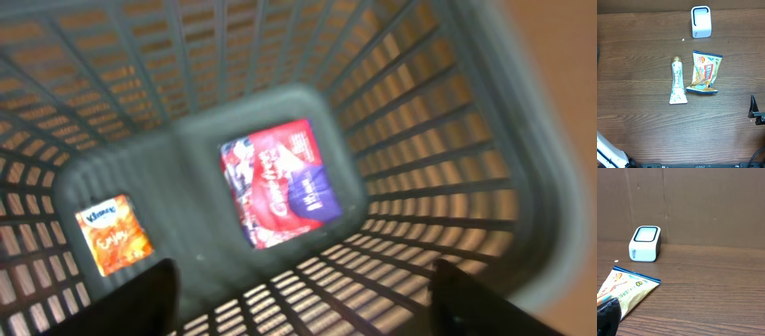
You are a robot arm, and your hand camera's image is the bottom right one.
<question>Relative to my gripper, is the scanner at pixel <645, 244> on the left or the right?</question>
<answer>left</answer>
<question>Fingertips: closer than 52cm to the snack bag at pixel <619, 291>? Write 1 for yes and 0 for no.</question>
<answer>1</answer>
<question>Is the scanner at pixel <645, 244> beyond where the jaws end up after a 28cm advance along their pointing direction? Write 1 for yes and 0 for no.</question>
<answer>1</answer>
